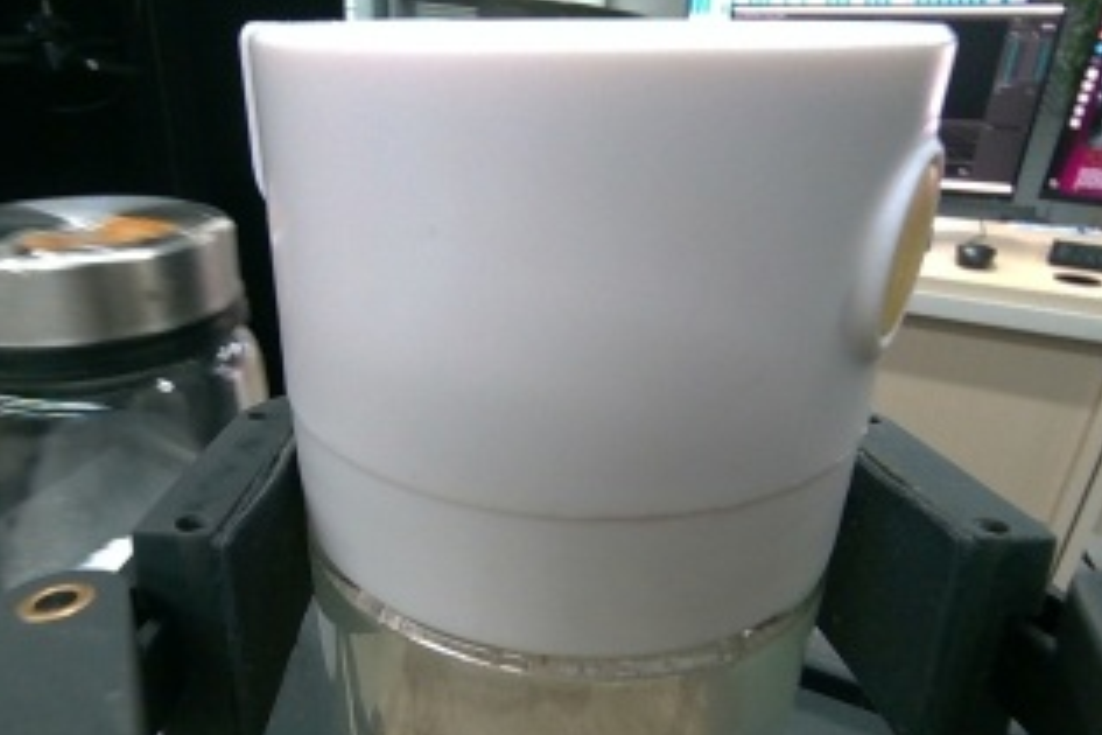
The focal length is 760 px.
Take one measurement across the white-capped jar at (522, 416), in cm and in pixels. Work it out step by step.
Physical span ≈ 5.2 cm
Endpoints: (295, 416), (865, 416)
Apparent span = 865 - 295 = 570 px
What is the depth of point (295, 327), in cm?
6.7
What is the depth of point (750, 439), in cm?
6.0
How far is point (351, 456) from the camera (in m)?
0.067
